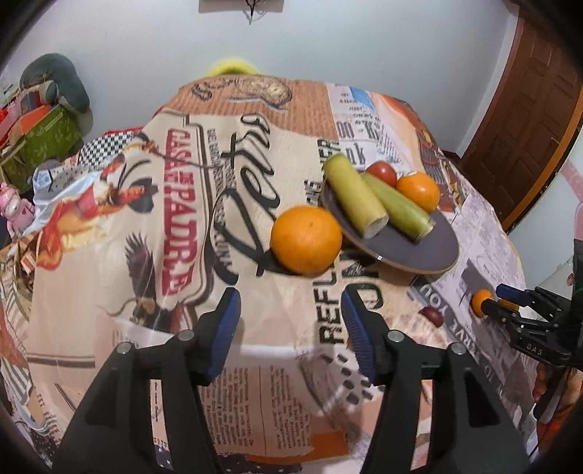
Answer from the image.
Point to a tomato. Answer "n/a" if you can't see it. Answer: column 382, row 173
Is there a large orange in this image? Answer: Yes.
